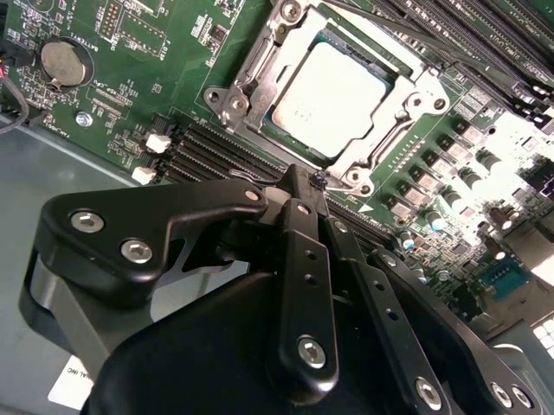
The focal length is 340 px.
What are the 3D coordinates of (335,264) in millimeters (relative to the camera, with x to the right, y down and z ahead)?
(18, 18, 106)

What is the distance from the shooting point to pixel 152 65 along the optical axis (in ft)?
0.53

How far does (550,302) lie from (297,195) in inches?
6.43

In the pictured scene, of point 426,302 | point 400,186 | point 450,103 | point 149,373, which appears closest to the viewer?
point 149,373

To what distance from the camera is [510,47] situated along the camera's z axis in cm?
14.7

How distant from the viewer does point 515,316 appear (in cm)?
19.9

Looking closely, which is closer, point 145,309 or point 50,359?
point 145,309

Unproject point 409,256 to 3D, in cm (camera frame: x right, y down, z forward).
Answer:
(8.3, 3.2, 21.2)

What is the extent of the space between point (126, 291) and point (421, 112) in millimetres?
150

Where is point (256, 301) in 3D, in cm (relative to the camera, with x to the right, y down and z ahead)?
(-0.4, 2.2, 7.8)

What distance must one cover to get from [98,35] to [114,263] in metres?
0.14

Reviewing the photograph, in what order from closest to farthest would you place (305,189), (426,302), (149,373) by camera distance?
(149,373) < (426,302) < (305,189)

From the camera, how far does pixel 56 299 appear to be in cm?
7.1

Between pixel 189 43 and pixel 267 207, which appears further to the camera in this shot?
pixel 189 43

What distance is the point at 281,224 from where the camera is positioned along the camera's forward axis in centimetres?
10.9

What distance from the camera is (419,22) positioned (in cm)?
14.3

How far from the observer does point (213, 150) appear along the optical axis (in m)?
0.18

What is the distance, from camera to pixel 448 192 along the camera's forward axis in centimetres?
18.9

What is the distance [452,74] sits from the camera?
0.16 meters

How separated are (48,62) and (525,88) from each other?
0.719ft

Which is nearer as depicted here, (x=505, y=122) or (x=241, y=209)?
(x=241, y=209)

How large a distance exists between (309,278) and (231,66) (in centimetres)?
11.6

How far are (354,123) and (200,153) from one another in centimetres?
8.0
